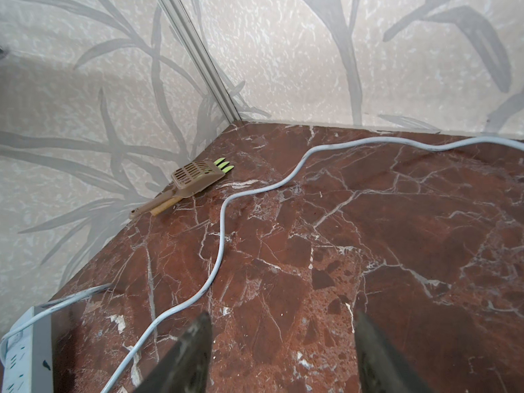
**Question:** Looking at this photo, which side of the grey-blue power strip @ x=24, y=349 holds the brown scoop @ x=189, y=185, left or right?
**Answer:** right

**Question:** If the robot pushed the brown scoop @ x=189, y=185 sideways toward the grey-blue power strip @ x=24, y=349, would it push to the right or left, as seen by the camera?
**Answer:** left

